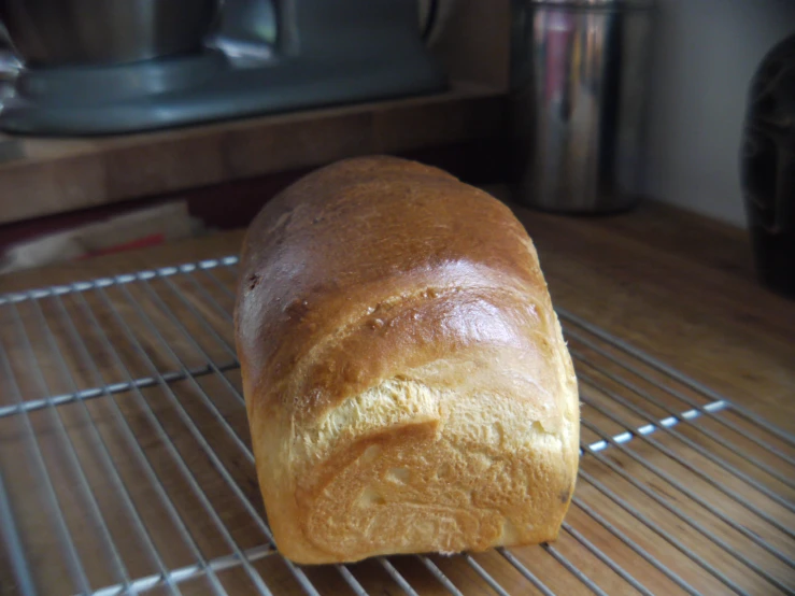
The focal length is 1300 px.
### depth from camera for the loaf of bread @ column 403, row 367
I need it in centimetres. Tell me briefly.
About 45.6 centimetres from the camera.

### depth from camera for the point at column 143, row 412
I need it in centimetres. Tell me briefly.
About 58.2 centimetres from the camera.

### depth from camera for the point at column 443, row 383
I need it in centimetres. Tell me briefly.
About 45.8 centimetres from the camera.

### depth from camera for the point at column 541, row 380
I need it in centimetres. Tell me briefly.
About 47.1 centimetres from the camera.

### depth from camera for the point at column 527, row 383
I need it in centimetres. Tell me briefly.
About 46.5 centimetres from the camera.

